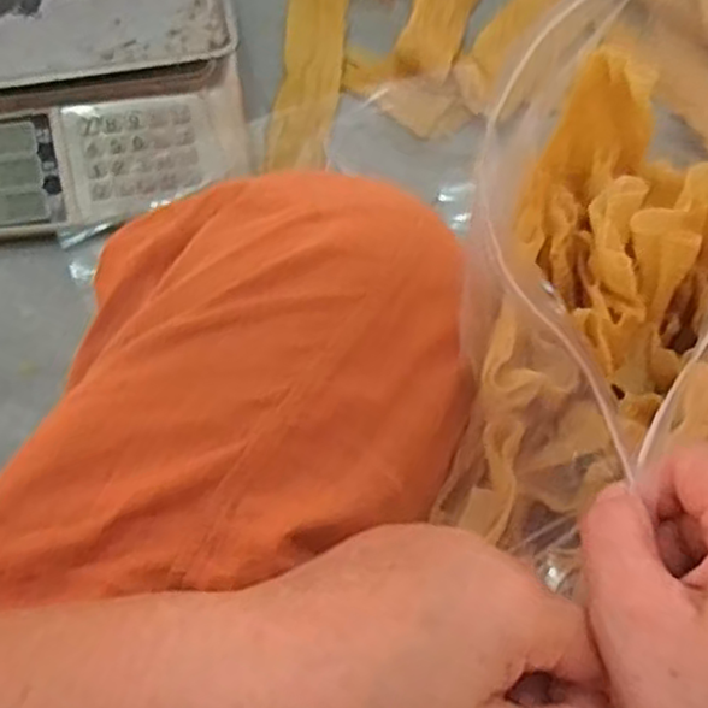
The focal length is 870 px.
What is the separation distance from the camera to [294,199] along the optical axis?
1.393ft

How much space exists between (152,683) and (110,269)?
274 mm

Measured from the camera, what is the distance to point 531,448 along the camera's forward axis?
1.404 ft

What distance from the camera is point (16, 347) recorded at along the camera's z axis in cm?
79.6

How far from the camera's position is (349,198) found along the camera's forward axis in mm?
411

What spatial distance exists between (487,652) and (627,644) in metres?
0.04

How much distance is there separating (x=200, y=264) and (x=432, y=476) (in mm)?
148

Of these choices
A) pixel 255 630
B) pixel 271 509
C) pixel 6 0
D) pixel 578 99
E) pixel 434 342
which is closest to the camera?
pixel 255 630

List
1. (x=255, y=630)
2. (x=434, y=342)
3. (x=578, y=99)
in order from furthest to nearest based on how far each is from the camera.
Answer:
(x=578, y=99), (x=434, y=342), (x=255, y=630)

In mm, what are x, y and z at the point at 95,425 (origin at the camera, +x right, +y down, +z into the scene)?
(-114, 31, 378)

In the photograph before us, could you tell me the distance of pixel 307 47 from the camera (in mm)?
899

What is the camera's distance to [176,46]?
2.557 feet

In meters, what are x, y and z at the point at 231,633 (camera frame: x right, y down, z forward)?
(-0.034, 0.077, 0.240)

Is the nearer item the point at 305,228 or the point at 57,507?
the point at 57,507

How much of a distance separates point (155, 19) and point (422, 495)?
22.98 inches

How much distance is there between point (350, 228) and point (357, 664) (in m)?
0.22

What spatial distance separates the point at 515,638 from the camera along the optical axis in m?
0.24

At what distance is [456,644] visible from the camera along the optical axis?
0.23 meters

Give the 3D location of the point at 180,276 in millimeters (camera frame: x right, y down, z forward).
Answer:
(-85, -38, 417)

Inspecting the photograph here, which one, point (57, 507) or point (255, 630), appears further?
point (57, 507)

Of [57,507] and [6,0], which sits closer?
[57,507]

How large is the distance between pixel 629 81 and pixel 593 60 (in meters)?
0.02

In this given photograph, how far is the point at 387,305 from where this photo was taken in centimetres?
39.2
